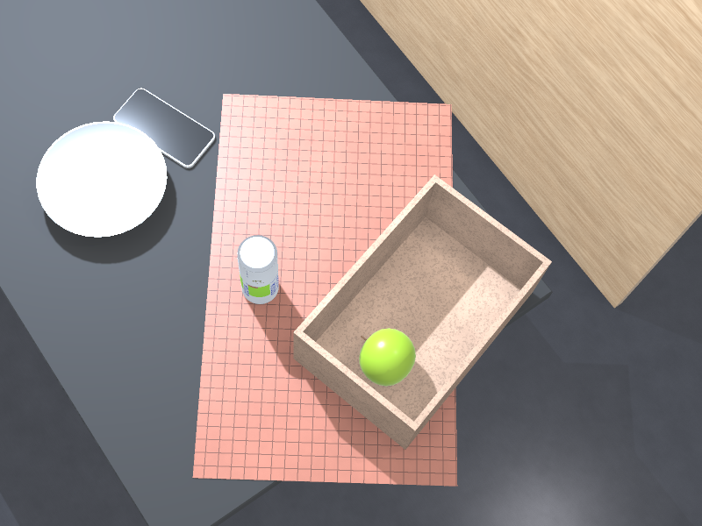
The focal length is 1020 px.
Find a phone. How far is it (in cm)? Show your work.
Position in the image: (166, 127)
Edges: (124, 102), (203, 152)
Size in pixels = sqrt((203 - 124)^2 + (152 - 102)^2) = 93 px
Physical size: about 14.9 cm
Distance from the camera = focal length * physical size / size in pixels = 1020 * 14.9 / 93 = 163.4 cm
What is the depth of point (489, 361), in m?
2.095
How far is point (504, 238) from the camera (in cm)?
139.7
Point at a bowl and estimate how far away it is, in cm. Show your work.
Position in the image: (101, 179)
Edges: (57, 223), (145, 135)
Size in pixels = sqrt((145 - 57)^2 + (223 - 135)^2) = 124 px
Physical size: about 18.4 cm
Distance from the camera = focal length * physical size / size in pixels = 1020 * 18.4 / 124 = 151.4 cm
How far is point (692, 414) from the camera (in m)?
2.077
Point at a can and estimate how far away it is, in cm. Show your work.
Position in the image: (258, 269)
Edges: (239, 271), (278, 267)
Size in pixels = sqrt((278 - 239)^2 + (271 - 267)^2) = 39 px
Physical size: about 5.1 cm
Distance from the camera = focal length * physical size / size in pixels = 1020 * 5.1 / 39 = 133.4 cm
